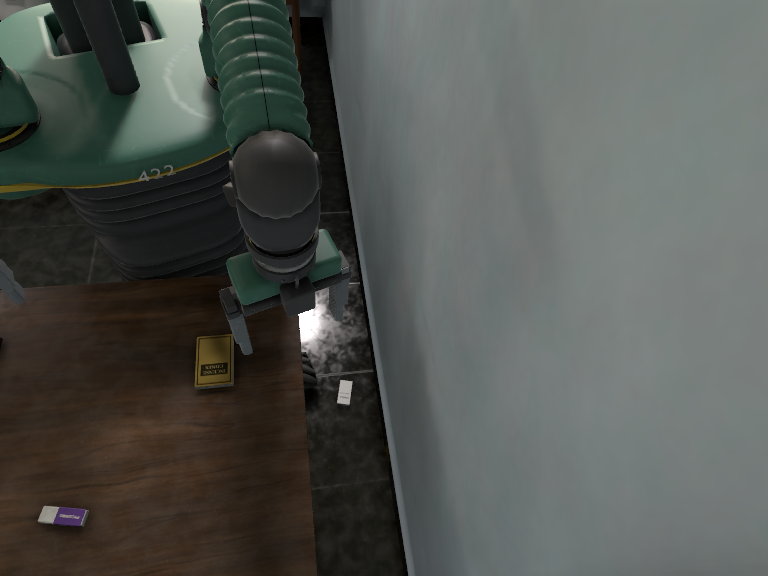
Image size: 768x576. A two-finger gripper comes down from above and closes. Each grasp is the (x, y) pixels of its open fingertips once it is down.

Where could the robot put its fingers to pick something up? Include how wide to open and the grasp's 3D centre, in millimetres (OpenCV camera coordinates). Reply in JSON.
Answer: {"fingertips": [[58, 534], [71, 500]], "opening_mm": 45, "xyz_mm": [-464, 333, 741]}

